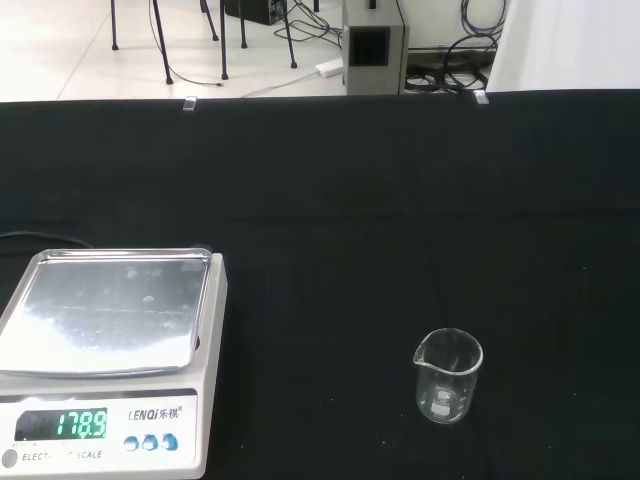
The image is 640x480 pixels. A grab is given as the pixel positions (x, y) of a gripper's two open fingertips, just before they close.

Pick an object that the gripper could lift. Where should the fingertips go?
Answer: [[403, 359], [489, 382]]

